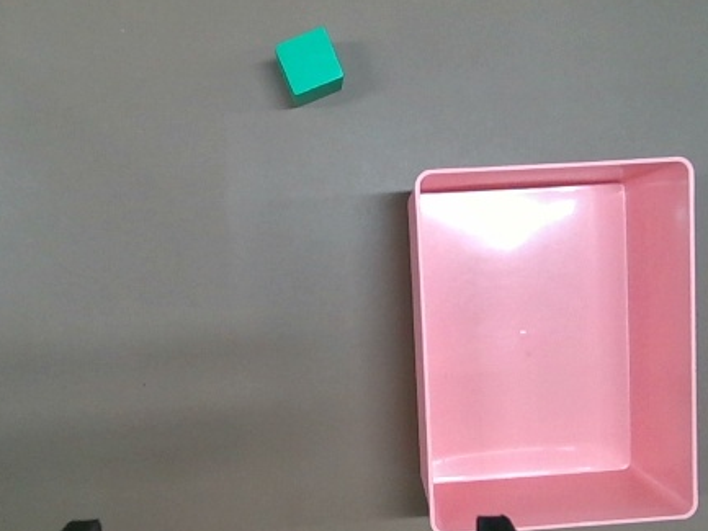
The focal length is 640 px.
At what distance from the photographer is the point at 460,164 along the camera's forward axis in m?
0.64

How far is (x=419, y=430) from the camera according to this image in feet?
2.10

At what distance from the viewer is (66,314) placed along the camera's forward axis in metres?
0.61

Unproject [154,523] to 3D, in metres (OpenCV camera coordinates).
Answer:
(-0.205, 0.265, 0.627)

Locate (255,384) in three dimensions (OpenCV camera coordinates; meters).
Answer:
(-0.099, 0.120, 0.630)

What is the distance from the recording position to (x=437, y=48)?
0.63 meters

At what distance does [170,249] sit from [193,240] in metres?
0.02

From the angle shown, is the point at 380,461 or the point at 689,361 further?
the point at 380,461

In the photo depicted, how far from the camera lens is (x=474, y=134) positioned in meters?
0.64

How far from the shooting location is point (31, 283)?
2.007 feet

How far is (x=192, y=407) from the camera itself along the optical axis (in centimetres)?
62.6

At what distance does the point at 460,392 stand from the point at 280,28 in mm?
403

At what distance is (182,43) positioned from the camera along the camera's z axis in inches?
24.20

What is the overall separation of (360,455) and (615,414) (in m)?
0.27

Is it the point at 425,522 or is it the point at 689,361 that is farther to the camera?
the point at 425,522

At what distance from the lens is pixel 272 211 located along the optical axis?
62.7 centimetres

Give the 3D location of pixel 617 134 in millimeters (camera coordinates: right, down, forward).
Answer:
(262, -130, 645)

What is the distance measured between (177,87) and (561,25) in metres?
0.38

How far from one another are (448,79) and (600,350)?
0.32 metres

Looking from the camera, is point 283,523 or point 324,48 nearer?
point 324,48

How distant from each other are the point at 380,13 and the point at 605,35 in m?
0.22
